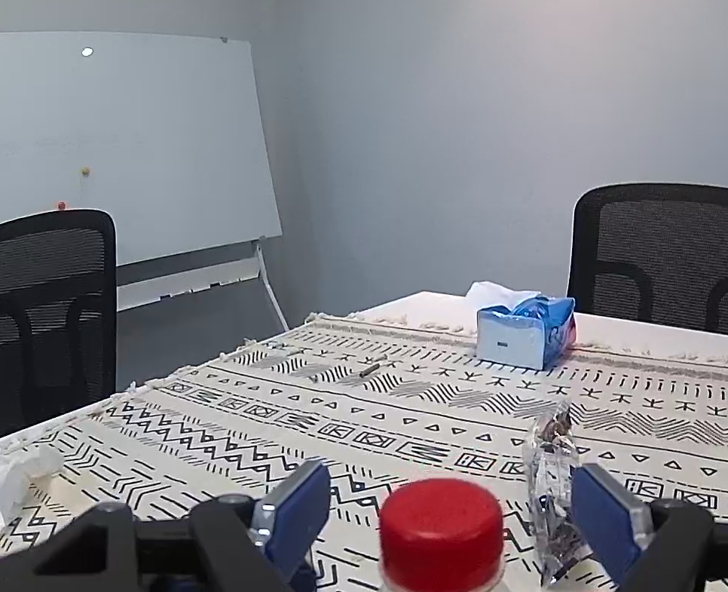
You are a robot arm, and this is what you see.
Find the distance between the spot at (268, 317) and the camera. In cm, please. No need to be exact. 242
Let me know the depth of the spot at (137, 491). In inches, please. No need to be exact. 19
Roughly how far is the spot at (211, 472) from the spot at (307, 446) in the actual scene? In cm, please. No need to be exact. 10
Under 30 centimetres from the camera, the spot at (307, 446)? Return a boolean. false
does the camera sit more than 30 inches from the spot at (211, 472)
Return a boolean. false
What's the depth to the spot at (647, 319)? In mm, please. 991
